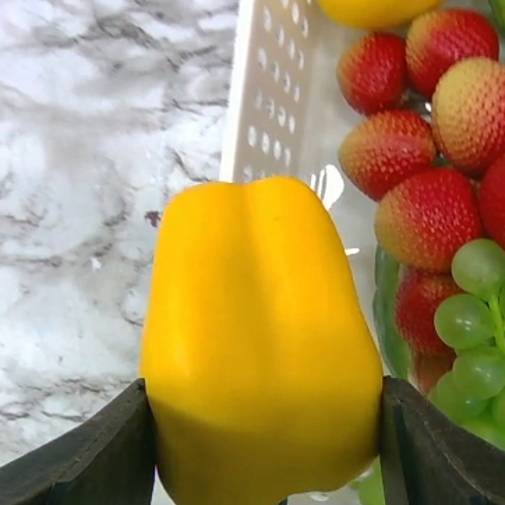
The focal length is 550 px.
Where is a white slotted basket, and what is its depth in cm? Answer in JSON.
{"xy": [289, 113], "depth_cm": 25.4}
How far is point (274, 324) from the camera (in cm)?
12.9
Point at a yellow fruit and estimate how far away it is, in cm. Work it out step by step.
Location: (370, 6)
Endpoints: (318, 5), (438, 5)
Size in pixels = 438 − 318 = 120 px
Physical size ≈ 5.1 cm
Depth = focal length × physical size ÷ size in pixels = 550 × 5.1 ÷ 120 = 23.4 cm
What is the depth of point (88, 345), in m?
0.328
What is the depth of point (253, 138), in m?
0.221
